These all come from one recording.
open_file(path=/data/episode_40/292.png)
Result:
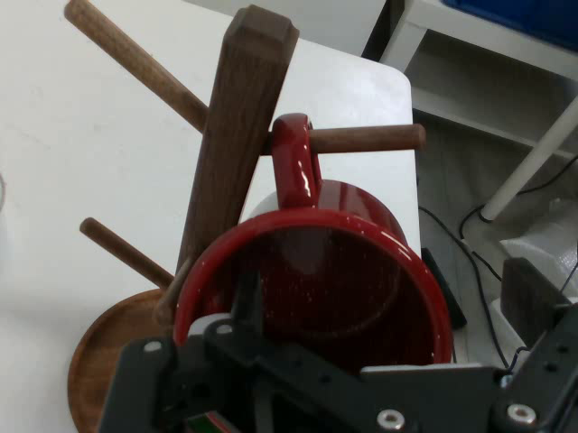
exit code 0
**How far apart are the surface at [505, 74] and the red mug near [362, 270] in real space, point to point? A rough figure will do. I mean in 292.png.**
roughly 1339 mm

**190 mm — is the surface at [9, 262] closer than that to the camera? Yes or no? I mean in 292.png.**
no

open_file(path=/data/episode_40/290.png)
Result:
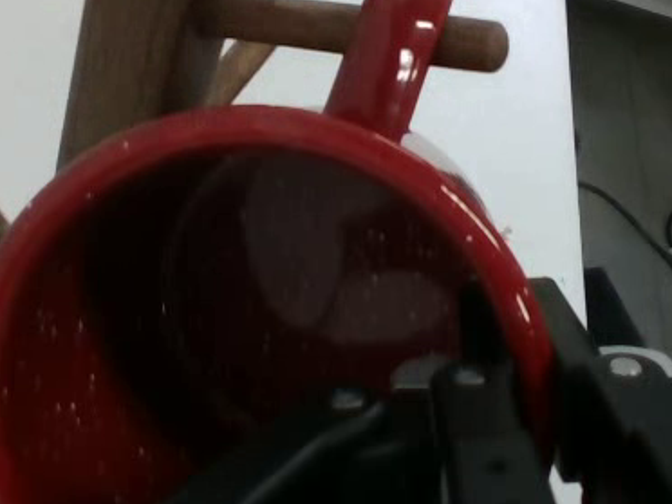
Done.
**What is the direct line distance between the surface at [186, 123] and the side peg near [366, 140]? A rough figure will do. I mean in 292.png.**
roughly 402 mm

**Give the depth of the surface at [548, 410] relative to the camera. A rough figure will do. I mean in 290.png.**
roughly 166 mm

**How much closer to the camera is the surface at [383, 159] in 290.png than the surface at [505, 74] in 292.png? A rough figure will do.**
1260 mm

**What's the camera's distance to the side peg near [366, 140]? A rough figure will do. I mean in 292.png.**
roughly 200 mm

